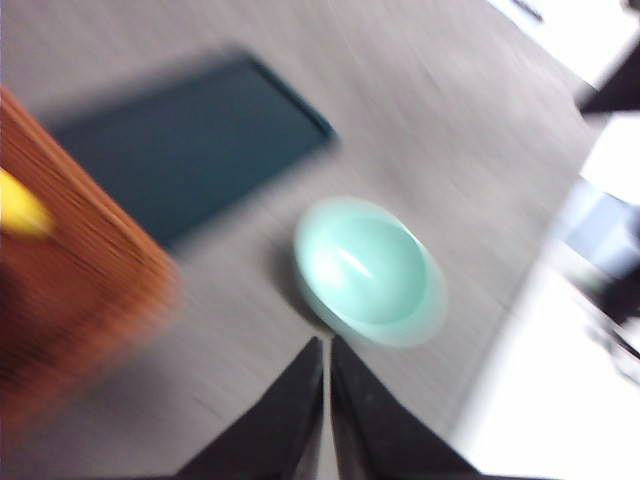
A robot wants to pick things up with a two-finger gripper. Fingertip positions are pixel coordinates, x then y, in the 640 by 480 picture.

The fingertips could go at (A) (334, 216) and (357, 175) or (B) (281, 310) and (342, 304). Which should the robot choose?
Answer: B

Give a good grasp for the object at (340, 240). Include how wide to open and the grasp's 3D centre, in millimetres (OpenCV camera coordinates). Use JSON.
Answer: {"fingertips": [[275, 285], [333, 286]], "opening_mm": 53, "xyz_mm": [-19, 40, 398]}

